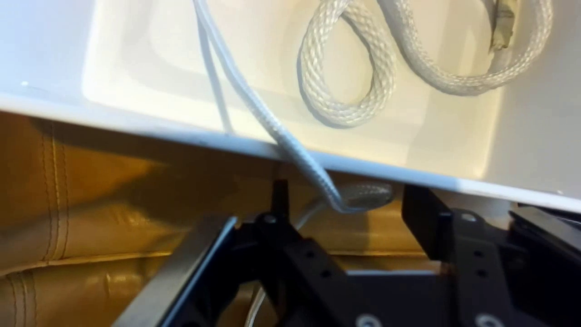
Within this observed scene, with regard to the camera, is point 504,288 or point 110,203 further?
point 110,203

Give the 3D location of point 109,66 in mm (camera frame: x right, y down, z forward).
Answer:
(-134, -72, 247)

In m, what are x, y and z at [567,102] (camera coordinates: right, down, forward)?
(0.224, -0.049, 0.269)

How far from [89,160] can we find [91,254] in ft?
0.23

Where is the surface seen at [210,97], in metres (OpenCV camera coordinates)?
(-0.063, -0.052, 0.265)

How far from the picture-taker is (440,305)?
87mm

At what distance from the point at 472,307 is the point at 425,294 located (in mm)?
13

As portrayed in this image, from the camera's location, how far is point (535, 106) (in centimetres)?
29.3

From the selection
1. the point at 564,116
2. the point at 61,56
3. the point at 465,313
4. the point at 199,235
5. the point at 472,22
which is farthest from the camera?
the point at 472,22

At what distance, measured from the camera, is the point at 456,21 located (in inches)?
12.14

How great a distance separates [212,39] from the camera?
0.854 ft

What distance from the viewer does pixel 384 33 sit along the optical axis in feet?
0.94

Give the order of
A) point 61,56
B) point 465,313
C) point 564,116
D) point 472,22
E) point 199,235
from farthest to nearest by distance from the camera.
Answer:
point 472,22
point 564,116
point 61,56
point 199,235
point 465,313

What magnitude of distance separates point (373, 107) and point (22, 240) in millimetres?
266

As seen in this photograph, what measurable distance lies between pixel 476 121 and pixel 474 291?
10.95 inches

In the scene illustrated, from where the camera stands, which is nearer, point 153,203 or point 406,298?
point 406,298

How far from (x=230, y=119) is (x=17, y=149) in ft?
0.46

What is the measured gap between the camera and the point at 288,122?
277 millimetres

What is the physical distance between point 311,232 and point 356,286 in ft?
0.65

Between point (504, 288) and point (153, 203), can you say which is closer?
point (504, 288)

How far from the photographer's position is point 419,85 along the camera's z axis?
0.30 metres

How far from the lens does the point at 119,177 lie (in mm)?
246

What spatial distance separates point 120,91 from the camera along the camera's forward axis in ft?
0.82
